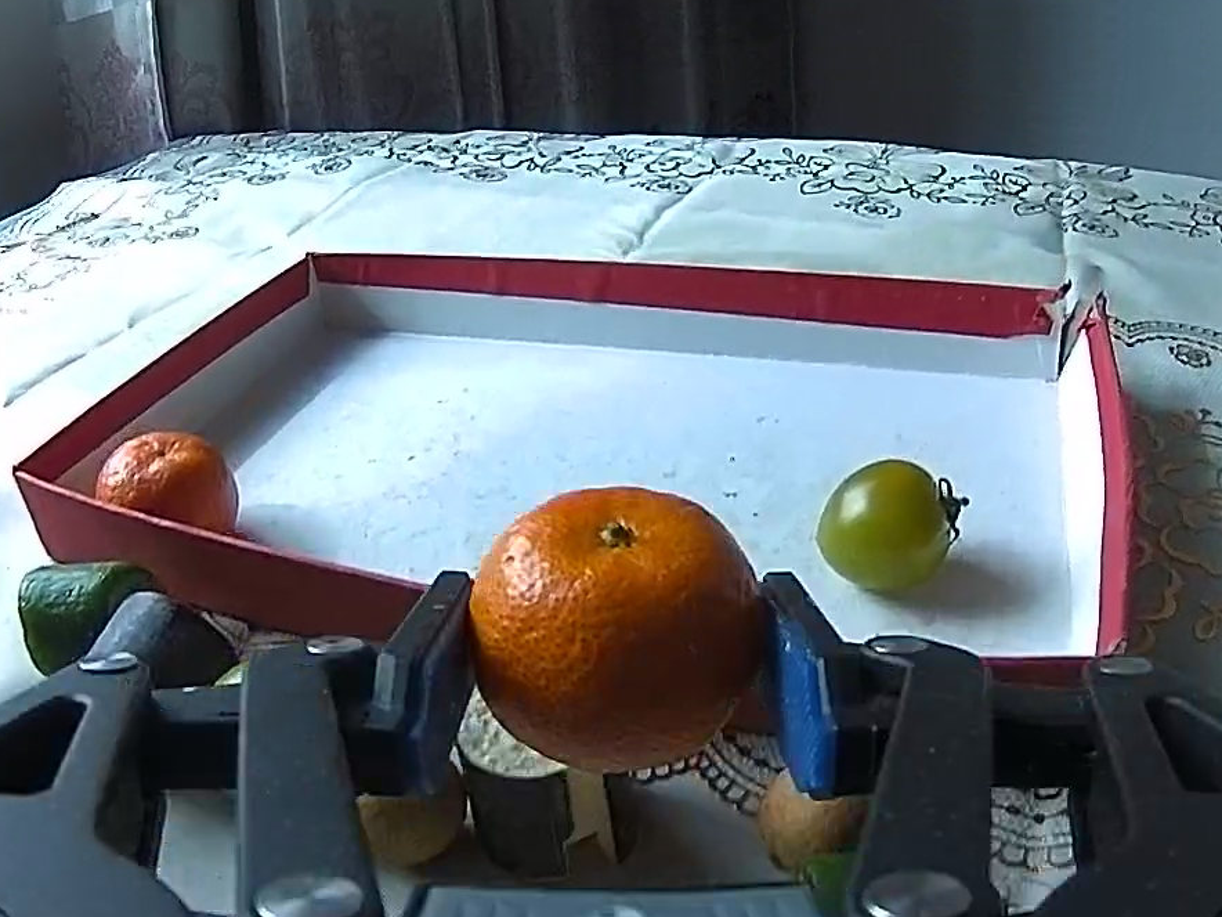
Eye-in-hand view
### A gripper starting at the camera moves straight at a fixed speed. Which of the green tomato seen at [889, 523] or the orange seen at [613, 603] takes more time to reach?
the green tomato

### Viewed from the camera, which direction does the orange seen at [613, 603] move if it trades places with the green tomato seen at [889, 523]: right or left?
right

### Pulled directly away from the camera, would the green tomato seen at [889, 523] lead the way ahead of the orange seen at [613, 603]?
yes

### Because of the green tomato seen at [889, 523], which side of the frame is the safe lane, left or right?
left

